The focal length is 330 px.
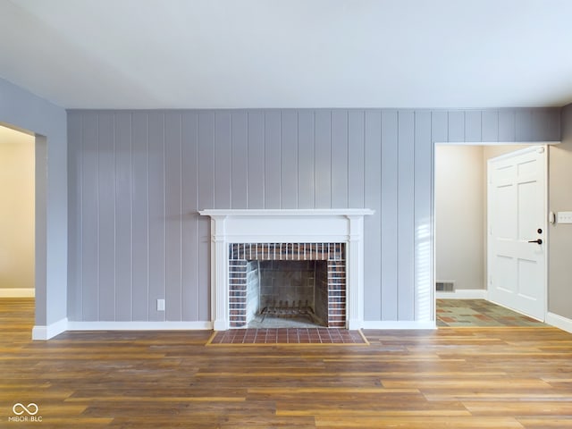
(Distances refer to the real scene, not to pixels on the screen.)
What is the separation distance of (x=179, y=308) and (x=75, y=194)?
1.63 metres

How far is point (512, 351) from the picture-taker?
114 inches

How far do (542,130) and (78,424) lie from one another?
185 inches

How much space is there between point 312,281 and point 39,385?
2.59 m

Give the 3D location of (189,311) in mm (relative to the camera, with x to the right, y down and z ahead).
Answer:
(-1018, 1018, 3488)

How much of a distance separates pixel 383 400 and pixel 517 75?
2.69 m

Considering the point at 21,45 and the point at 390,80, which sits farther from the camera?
the point at 390,80

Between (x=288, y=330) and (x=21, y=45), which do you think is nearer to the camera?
(x=21, y=45)

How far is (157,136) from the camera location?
350 cm

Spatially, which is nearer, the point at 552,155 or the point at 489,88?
the point at 489,88

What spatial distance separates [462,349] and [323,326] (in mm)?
1298

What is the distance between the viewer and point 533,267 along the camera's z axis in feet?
12.7

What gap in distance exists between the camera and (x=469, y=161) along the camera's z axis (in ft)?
15.8

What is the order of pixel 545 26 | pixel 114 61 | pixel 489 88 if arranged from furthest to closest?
pixel 489 88, pixel 114 61, pixel 545 26

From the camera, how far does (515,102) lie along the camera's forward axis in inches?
131

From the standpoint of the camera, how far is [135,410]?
79.5 inches

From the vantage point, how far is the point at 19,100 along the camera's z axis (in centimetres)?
291

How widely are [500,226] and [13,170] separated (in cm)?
717

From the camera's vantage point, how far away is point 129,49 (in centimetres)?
228

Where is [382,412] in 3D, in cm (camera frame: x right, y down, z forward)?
(58, 119, 200)

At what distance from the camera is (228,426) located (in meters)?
1.86

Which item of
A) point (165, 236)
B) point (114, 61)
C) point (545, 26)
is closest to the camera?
point (545, 26)

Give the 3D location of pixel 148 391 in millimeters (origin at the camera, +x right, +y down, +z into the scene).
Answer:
(-926, 1192, 2244)
